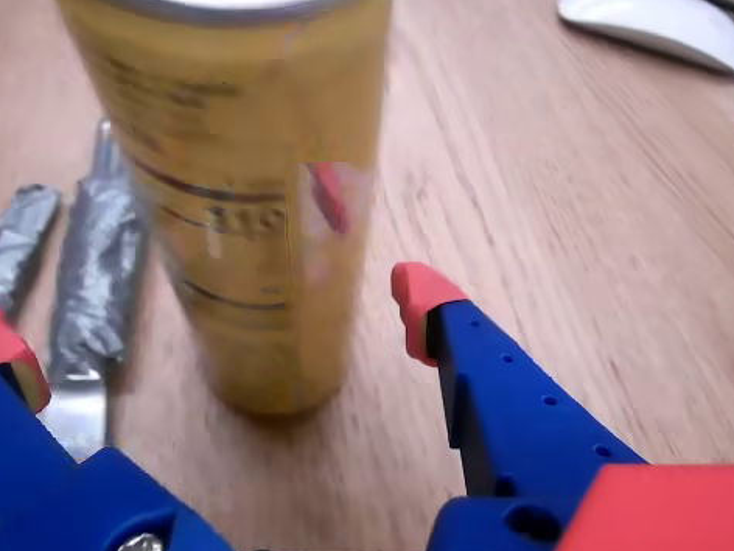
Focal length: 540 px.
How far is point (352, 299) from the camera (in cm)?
16.3
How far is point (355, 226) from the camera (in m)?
0.136
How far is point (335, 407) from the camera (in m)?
0.203
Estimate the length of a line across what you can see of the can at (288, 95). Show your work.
Physical size ≈ 5.7 cm
Edges: (129, 161), (385, 56)
Apparent size = √((385 − 129)² + (161 − 56)²) = 277 px
